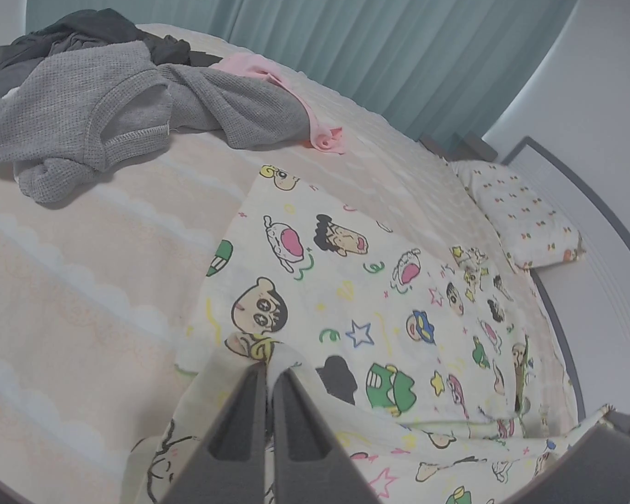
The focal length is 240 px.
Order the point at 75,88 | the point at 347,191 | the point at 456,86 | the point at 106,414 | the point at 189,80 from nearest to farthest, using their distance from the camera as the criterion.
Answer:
the point at 106,414, the point at 75,88, the point at 189,80, the point at 347,191, the point at 456,86

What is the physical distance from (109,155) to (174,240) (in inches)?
4.14

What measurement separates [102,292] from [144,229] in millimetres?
60

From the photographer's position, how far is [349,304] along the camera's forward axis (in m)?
0.21

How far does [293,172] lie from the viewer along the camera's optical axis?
0.31 m

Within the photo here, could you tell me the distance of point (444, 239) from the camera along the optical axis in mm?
451

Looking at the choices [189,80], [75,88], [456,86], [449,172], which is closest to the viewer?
[75,88]

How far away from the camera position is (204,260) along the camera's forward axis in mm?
165

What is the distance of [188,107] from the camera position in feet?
0.74

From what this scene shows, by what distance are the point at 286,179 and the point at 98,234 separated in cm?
18.7

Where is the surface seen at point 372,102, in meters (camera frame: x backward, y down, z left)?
(-1.255, -0.859, -0.361)

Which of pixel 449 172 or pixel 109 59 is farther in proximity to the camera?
pixel 449 172

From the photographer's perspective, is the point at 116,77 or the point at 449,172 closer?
the point at 116,77

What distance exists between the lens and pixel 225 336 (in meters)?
0.13

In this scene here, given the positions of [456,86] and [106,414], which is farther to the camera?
[456,86]

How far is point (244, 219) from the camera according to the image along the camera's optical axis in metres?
0.20

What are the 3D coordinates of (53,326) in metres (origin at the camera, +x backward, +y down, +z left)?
(-0.082, 0.046, 0.145)

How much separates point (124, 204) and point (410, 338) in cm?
28.5

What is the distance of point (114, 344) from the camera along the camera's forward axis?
100 mm

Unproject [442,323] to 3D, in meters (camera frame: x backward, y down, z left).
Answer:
(-0.265, 0.083, -0.152)

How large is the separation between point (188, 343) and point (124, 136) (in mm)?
194

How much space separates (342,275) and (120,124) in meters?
0.25

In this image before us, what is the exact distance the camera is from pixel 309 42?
3.252ft
